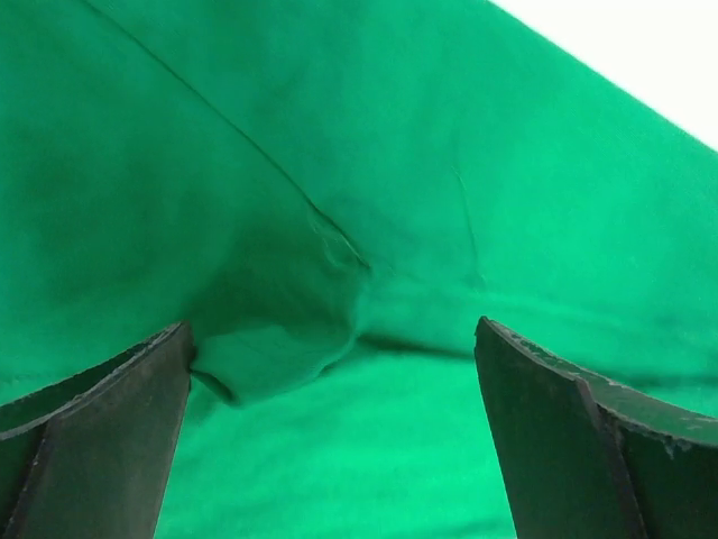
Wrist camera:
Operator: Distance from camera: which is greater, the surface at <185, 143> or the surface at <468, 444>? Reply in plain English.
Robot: The surface at <468, 444>, by depth.
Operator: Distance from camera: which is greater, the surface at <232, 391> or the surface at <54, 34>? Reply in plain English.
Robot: The surface at <232, 391>, by depth.
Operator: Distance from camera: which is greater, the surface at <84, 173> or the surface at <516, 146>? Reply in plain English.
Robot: The surface at <516, 146>, by depth.
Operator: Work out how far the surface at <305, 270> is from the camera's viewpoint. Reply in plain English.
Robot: Close to 6.7 inches.
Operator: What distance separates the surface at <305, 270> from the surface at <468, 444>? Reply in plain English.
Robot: Straight line: 5.3 inches.
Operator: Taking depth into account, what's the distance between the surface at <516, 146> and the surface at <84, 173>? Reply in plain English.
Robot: It's about 6.1 inches.
